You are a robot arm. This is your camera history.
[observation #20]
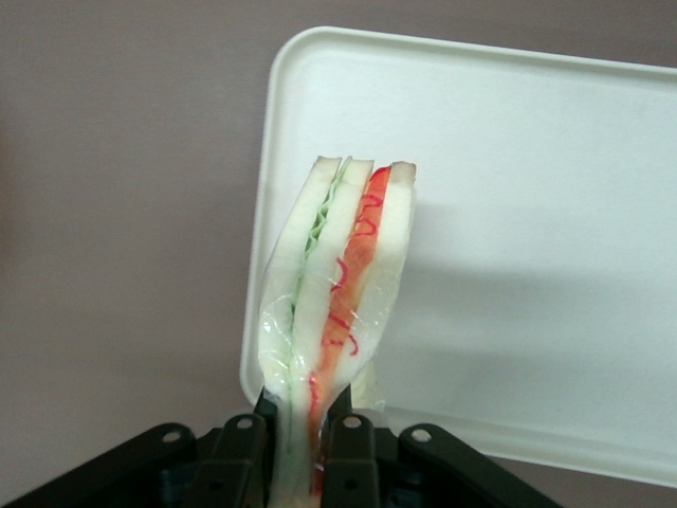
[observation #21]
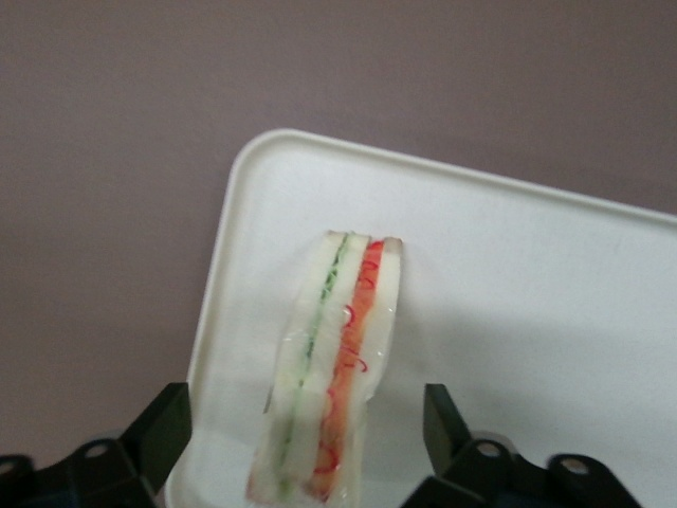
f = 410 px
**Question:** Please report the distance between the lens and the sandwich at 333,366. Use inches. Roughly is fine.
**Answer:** 7 inches, roughly.

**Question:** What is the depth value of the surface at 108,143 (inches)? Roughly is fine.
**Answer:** That's 10 inches.

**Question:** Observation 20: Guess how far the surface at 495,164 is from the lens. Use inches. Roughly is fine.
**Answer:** Roughly 10 inches.

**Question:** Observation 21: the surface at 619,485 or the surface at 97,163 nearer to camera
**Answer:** The surface at 619,485, I think.

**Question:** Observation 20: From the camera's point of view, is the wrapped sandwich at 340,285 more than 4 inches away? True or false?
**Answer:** true

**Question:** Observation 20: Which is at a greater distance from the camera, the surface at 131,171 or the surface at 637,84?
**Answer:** The surface at 131,171 is the more distant one.

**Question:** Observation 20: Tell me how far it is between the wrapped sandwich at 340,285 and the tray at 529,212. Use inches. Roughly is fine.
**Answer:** Roughly 7 inches.

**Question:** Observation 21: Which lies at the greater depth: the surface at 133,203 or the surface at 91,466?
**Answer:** The more distant is the surface at 133,203.

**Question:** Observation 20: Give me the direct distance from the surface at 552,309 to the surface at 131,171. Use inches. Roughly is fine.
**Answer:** Roughly 12 inches in a straight line.

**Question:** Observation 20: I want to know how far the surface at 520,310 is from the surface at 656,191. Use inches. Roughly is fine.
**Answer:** I'd say 4 inches.

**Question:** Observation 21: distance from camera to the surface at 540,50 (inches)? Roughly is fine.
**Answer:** Around 9 inches.

